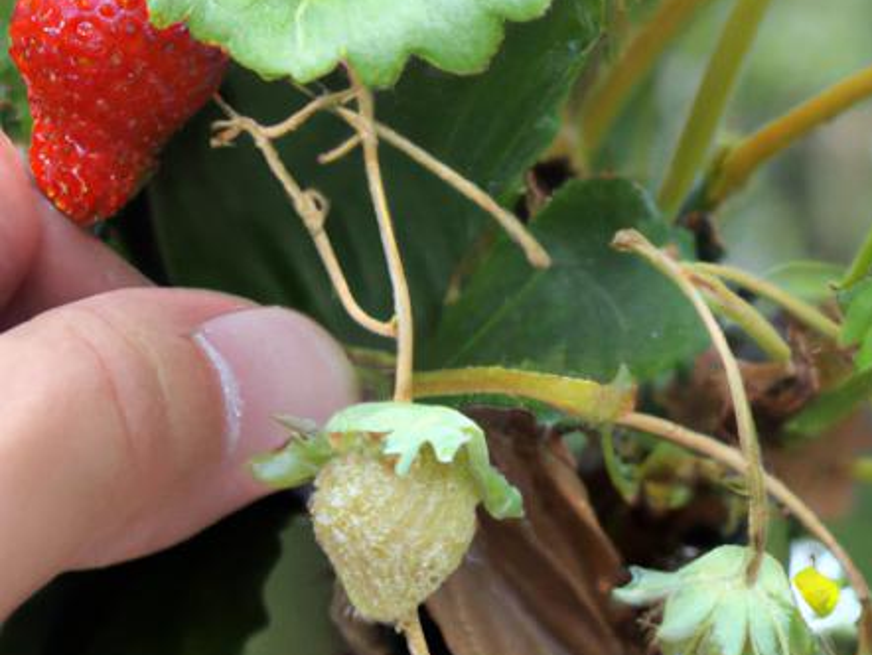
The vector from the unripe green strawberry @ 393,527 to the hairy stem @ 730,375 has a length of 0.040 m.
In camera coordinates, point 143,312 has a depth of 0.250 m.
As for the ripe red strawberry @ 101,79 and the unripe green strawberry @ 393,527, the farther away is the ripe red strawberry.
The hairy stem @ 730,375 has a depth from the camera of 0.224 m.
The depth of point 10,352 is 0.232 m.
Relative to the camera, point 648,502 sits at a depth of 0.301 m.
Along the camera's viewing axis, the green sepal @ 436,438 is 0.209 m out.
